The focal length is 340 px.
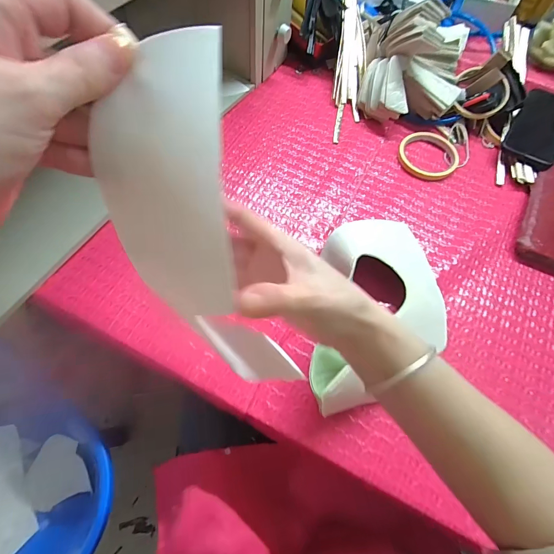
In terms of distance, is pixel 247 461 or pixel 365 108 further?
pixel 365 108

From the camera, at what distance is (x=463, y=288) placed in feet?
1.431

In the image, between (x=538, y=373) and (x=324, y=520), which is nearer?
(x=538, y=373)

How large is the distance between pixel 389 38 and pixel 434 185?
0.820ft

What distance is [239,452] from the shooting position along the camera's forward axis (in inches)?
18.30

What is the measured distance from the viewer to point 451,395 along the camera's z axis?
219 millimetres

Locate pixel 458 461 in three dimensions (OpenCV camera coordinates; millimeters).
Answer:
(118, 120, 229)

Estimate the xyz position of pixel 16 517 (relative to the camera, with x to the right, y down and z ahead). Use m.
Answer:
(-0.425, 0.390, 0.550)

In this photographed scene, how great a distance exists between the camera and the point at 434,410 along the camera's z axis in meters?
0.218

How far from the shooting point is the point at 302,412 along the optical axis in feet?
1.170

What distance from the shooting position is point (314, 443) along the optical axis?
0.348 m

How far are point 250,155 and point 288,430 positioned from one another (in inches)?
15.35

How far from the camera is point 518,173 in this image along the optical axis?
0.516 metres

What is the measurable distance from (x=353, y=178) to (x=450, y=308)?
0.228 m

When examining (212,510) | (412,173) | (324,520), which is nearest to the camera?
(212,510)

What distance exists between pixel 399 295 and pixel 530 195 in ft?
0.948

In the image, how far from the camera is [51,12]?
4.63 inches

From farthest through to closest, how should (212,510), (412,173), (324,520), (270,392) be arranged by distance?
(412,173) > (324,520) > (212,510) > (270,392)

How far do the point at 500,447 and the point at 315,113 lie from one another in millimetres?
528

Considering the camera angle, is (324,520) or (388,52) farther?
(388,52)

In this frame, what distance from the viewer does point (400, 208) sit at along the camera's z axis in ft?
1.600

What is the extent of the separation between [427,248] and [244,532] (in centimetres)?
41.8

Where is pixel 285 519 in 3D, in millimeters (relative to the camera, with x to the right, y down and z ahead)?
(10, 317, 455)
